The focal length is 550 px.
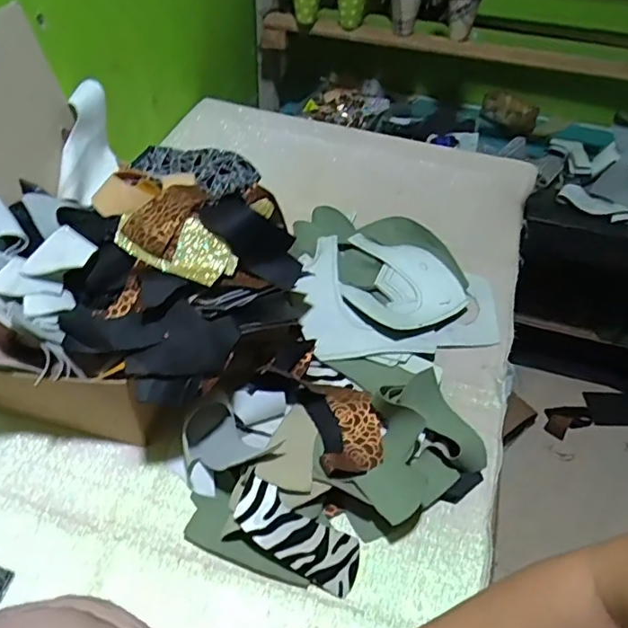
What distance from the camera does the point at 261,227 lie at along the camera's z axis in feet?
1.798

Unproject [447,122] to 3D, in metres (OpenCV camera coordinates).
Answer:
(0.268, -0.384, 1.111)

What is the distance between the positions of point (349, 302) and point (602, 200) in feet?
2.133

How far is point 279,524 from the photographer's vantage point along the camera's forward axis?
492 mm

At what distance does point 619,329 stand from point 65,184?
1189mm

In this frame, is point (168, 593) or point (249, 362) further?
point (249, 362)

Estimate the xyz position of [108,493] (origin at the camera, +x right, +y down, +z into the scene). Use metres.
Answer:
(-0.201, 0.176, 0.527)

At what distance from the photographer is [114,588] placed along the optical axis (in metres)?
0.475

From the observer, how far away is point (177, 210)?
0.547m

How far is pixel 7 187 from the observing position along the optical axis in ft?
1.867

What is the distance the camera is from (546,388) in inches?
59.57

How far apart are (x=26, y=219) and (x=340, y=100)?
0.789 m

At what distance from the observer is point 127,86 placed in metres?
0.794

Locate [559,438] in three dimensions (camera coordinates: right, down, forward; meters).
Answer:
(0.608, 0.310, 1.385)

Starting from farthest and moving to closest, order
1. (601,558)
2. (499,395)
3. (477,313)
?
(477,313), (499,395), (601,558)

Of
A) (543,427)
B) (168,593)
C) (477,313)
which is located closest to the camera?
(168,593)

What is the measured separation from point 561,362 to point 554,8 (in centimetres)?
83.2

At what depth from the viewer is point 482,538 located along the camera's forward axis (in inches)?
20.68

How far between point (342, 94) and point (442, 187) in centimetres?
43.4

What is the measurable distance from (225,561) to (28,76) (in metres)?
0.545

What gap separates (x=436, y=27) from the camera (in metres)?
1.045

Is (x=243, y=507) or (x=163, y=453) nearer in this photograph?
(x=243, y=507)

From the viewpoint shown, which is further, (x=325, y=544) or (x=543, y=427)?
(x=543, y=427)
